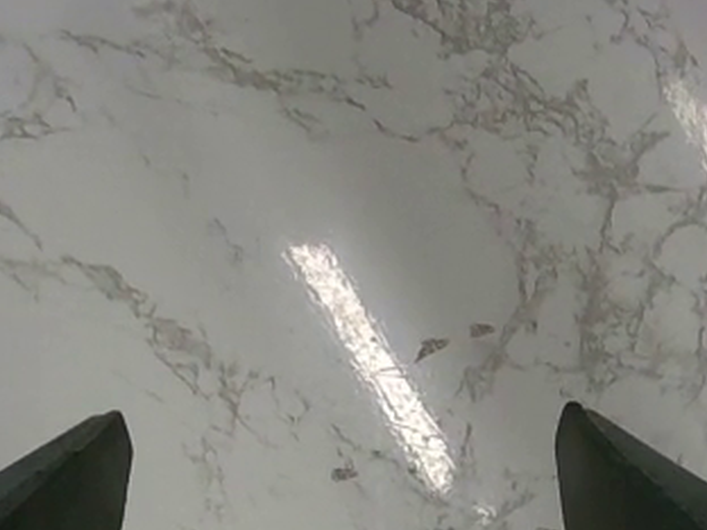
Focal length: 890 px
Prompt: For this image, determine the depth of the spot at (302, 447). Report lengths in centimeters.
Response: 35.0 cm

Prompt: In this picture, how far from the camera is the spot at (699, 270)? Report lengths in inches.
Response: 13.0 in

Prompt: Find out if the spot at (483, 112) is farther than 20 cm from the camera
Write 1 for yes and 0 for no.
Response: 1

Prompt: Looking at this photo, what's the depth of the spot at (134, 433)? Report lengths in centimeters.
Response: 35.2 cm

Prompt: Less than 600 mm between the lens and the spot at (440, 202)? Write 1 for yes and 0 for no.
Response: 1

